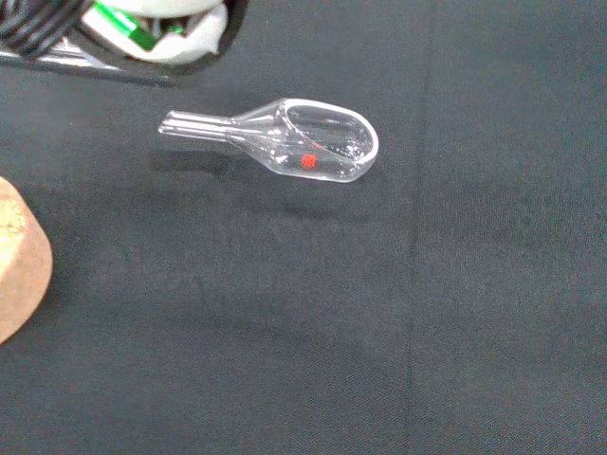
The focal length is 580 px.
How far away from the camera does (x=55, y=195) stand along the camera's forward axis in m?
0.274

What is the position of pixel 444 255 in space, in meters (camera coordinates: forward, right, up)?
(0.258, 0.061, -0.012)

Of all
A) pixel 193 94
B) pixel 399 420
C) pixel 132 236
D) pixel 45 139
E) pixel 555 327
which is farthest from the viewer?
pixel 193 94

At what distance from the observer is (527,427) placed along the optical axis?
0.703ft

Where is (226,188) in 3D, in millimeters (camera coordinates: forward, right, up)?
(278, -38, 19)

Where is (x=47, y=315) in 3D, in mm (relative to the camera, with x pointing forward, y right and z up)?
(237, -105, -35)

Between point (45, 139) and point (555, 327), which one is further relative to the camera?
point (45, 139)

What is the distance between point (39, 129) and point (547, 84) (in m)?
0.274

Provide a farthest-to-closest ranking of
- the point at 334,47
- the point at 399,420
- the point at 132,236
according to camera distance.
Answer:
1. the point at 334,47
2. the point at 132,236
3. the point at 399,420

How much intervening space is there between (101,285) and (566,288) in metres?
0.197

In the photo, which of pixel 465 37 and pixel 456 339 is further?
pixel 465 37

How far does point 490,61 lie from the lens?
1.106ft

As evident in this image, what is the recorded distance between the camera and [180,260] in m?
0.254

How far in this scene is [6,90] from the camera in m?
0.315

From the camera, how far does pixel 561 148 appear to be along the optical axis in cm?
29.8

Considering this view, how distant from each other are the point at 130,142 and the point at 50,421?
5.53 inches

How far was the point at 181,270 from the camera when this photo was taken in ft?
0.821

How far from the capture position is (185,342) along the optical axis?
231 millimetres

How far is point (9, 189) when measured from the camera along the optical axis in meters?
0.239

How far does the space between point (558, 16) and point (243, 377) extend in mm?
298

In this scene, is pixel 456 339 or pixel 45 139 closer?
pixel 456 339

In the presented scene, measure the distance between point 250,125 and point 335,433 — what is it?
0.475 feet

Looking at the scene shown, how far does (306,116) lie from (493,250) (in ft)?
0.347
